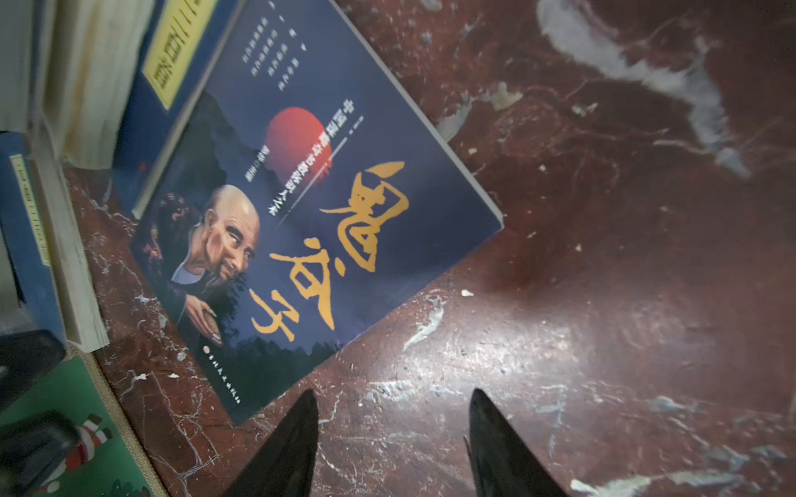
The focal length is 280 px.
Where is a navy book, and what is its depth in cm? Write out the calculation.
Location: (316, 206)
Opposite edges: (200, 96), (372, 324)
Apparent size = √((372 - 200)² + (324 - 96)²) = 286 px
Actual size ≈ 14.3 cm
Depth = focal length · actual size / apparent size = 280 · 14.3 / 286 = 14.0 cm
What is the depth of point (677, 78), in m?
0.091
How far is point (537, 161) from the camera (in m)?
0.110
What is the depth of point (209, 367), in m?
0.193
